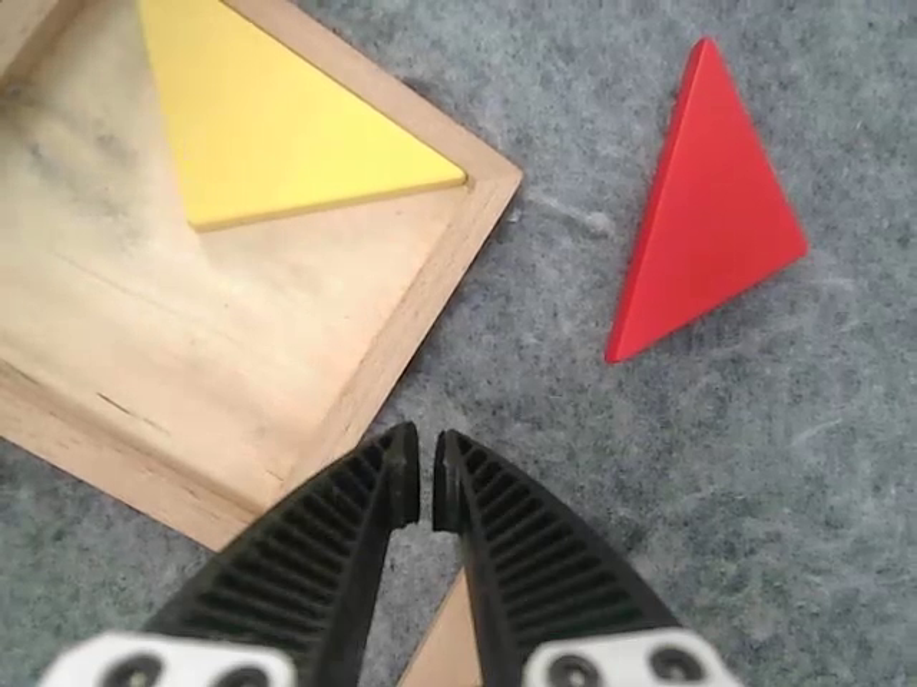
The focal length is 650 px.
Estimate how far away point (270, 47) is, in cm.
16.3
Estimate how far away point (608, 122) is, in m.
0.186
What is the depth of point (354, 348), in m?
0.168
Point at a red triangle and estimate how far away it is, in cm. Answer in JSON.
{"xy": [709, 216], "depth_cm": 18.4}
